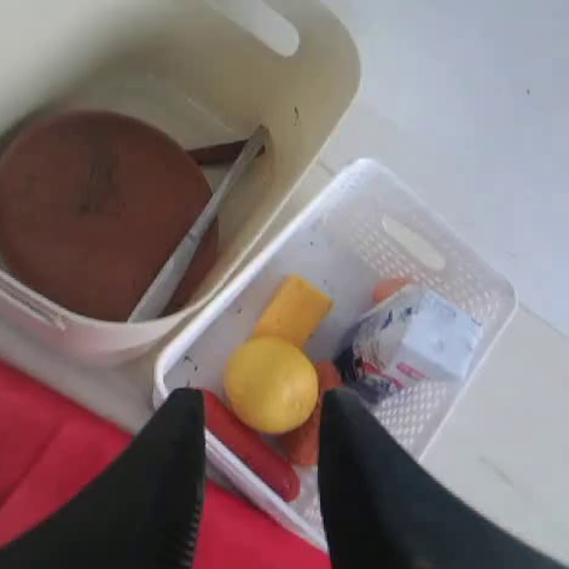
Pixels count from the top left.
Question: Is the separation between the brown plate at (99, 212) and the tool tip below 20 cm? Reply YES or NO.
Answer: NO.

Question: Should you shift left or right to be lined up with the silver knife at (196, 237)?
Answer: left

Question: lateral offset of the lemon at (272, 384) from the gripper fingers? Use centimetres.
Answer: right: 0.8

Question: Camera distance of the silver knife at (196, 237)? Use centimetres.
Answer: 40.5

